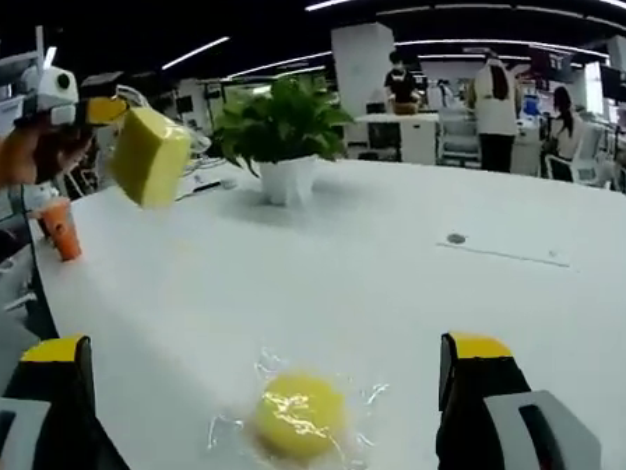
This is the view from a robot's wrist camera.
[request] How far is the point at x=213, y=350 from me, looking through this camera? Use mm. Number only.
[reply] 342
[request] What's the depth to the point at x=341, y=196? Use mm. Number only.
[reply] 846
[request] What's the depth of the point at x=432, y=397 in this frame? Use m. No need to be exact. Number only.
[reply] 0.25
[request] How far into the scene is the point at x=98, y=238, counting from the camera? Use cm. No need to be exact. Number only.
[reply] 72
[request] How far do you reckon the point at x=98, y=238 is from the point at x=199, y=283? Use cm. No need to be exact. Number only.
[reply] 51
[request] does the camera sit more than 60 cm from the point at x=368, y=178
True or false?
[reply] true
